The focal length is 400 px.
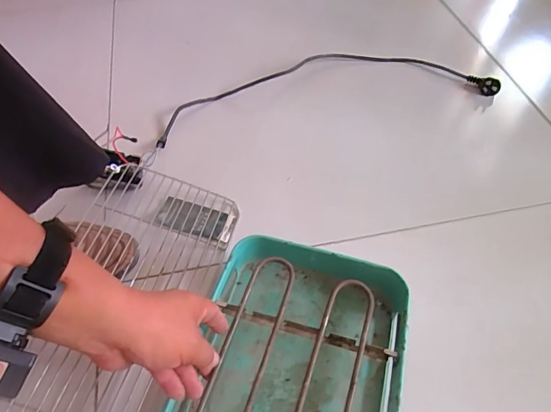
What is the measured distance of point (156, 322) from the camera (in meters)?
0.32

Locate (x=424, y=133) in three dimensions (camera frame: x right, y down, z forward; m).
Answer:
(0.282, -0.137, 0.765)

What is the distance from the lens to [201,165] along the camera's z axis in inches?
29.91

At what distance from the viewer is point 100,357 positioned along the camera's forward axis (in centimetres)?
32.2

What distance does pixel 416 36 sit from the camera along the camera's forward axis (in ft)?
3.37

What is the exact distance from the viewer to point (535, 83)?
1.48 metres

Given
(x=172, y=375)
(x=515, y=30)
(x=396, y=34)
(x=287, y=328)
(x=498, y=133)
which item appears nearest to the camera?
(x=172, y=375)

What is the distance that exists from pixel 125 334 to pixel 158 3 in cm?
103.1

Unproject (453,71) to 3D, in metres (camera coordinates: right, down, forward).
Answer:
(0.351, -0.265, 0.798)

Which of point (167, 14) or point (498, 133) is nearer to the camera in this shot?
point (498, 133)

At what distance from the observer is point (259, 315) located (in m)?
0.47

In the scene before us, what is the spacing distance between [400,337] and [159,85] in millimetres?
1075

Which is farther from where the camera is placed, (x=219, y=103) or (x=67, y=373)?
(x=219, y=103)

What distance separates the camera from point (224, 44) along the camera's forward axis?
115.1 cm

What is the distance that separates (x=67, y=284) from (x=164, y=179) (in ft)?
1.17

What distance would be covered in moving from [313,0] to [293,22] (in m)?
0.07

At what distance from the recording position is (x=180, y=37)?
1.15 meters

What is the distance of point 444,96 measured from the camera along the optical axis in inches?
31.23

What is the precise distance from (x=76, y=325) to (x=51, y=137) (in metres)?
0.19

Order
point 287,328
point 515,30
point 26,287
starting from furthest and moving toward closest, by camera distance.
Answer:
point 515,30 → point 287,328 → point 26,287

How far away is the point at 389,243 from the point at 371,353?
0.19 metres

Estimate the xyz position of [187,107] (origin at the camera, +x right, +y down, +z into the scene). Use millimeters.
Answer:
(-162, -181, 744)

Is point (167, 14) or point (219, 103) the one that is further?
point (167, 14)
